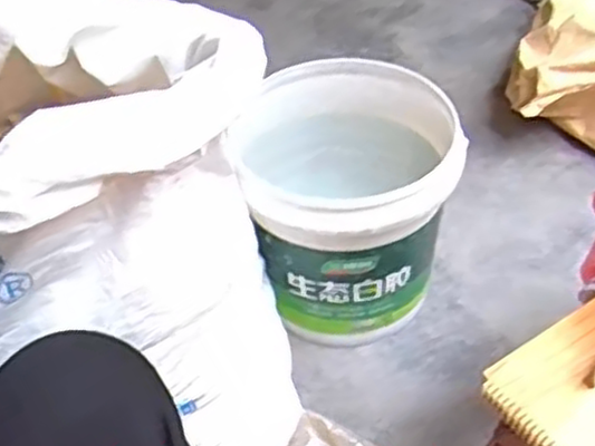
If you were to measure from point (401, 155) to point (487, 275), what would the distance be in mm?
201

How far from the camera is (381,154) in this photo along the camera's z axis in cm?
106.2

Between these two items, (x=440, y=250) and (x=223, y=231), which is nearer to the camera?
(x=223, y=231)

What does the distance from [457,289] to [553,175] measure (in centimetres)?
28.4

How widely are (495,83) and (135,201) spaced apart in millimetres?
931

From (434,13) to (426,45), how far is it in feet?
0.307

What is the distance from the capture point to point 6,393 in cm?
45.7

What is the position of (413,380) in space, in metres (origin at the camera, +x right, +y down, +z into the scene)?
(0.141, 0.192, 0.988)

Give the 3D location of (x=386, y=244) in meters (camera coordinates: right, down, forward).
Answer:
(0.097, 0.024, 0.881)

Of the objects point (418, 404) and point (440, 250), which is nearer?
point (418, 404)

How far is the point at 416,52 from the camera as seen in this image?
147.3 centimetres

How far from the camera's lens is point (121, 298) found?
64.5 cm

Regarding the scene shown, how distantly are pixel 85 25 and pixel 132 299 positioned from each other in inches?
10.23

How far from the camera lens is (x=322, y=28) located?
153.1 centimetres

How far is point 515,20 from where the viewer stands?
5.051 ft

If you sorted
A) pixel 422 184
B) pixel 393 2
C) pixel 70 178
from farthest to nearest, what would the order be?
pixel 393 2
pixel 422 184
pixel 70 178

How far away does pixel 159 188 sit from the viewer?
2.012ft

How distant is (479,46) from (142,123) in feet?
3.479

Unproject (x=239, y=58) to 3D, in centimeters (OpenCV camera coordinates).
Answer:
(-4.4, -12.4, 60.8)

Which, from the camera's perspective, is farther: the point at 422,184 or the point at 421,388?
the point at 421,388

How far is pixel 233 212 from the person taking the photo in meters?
0.779

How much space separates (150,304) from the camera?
665 mm

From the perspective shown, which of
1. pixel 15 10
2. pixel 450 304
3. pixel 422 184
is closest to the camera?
pixel 15 10
